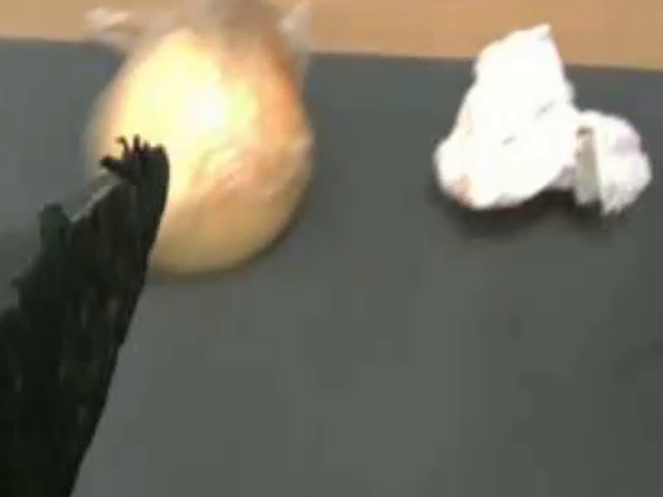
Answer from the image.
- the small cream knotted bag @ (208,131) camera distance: 274 millimetres.
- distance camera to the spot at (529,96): 288 millimetres.
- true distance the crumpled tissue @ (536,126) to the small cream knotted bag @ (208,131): 115 millimetres.
